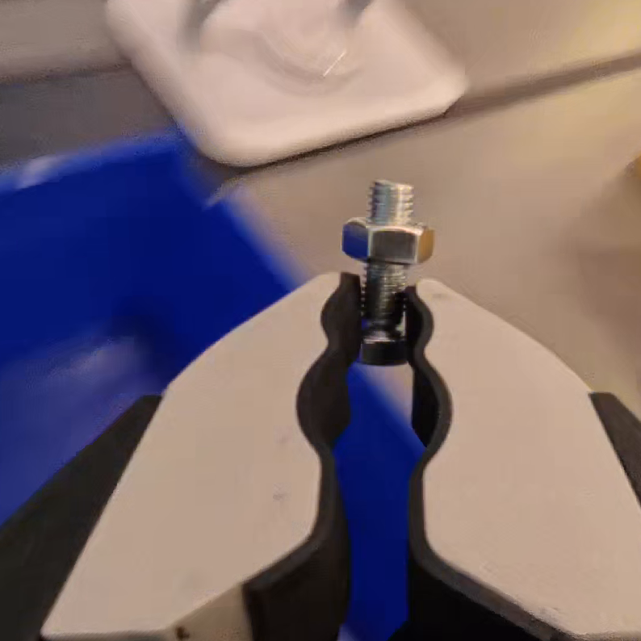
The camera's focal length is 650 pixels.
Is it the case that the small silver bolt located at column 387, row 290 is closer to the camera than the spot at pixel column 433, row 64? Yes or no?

yes

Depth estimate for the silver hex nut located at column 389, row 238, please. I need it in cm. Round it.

About 13 cm.

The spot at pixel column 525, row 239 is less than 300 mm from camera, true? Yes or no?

no

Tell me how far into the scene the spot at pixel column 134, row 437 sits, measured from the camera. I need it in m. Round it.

0.09 m or so.

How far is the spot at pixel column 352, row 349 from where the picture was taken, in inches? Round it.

Looks like 5 in.

